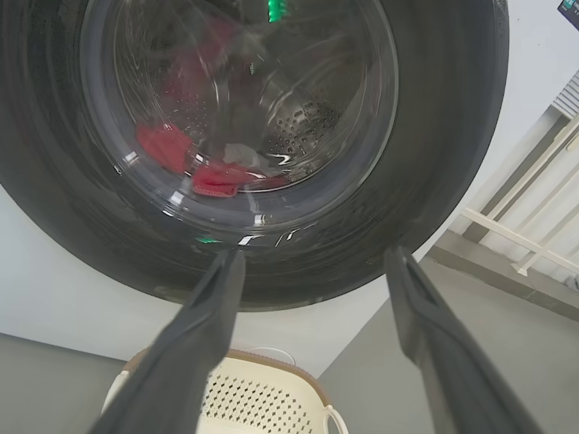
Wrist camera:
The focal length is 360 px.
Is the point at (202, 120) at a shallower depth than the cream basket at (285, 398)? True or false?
true
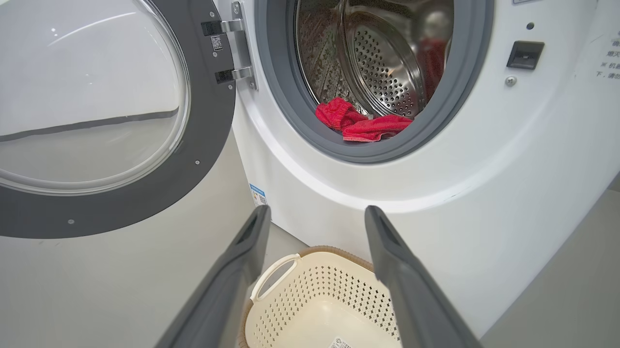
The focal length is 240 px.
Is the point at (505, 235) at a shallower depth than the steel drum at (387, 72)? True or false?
true
